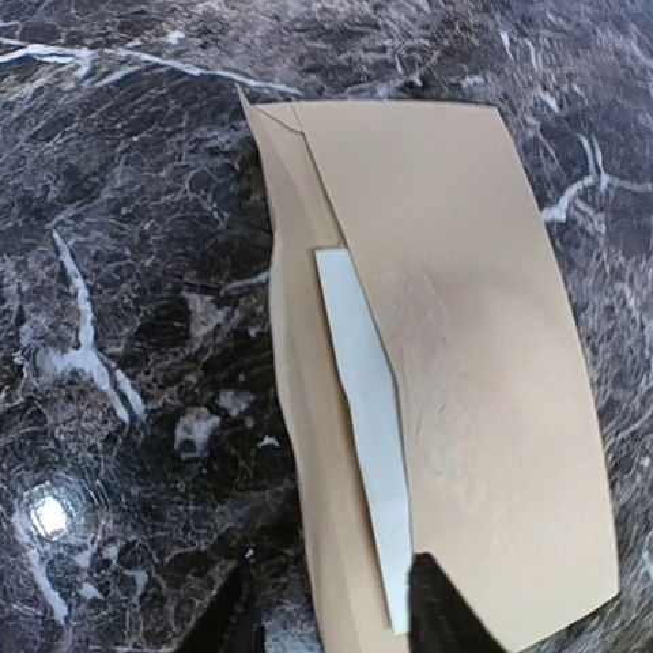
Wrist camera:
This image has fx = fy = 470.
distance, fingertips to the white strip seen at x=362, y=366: 2.7 inches
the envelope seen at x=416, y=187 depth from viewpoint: 6.6 inches
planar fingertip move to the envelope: right by 1.2 inches and up by 2.6 inches
